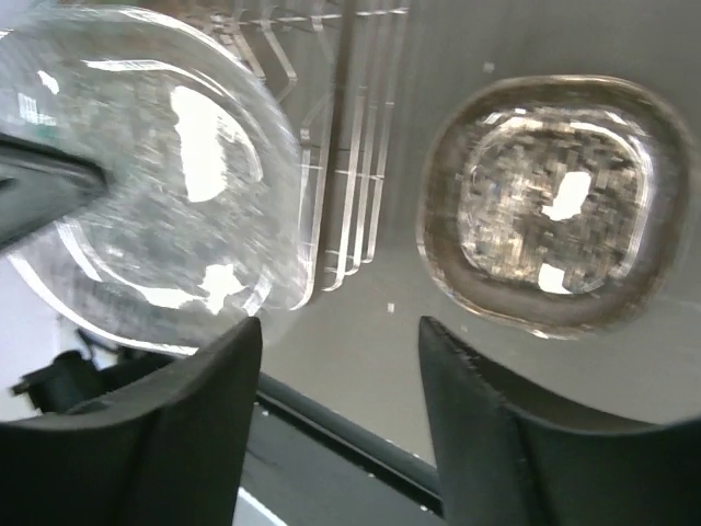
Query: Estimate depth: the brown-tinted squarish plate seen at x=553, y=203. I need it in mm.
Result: In this image, the depth of the brown-tinted squarish plate seen at x=553, y=203 is roughly 258 millimeters.
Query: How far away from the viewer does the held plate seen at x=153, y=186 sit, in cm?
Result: The distance from the camera to the held plate seen at x=153, y=186 is 17.0 centimeters.
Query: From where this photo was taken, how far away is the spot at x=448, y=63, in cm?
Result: Relative to the camera, the spot at x=448, y=63 sits at a depth of 29.1 centimeters.
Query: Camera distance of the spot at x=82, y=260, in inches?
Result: The distance between the lens and the spot at x=82, y=260 is 7.1 inches.
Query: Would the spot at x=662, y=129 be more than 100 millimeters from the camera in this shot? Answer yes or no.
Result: Yes
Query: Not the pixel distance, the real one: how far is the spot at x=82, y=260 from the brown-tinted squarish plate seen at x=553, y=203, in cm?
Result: From the spot at x=82, y=260 to the brown-tinted squarish plate seen at x=553, y=203 it is 25.1 centimeters.
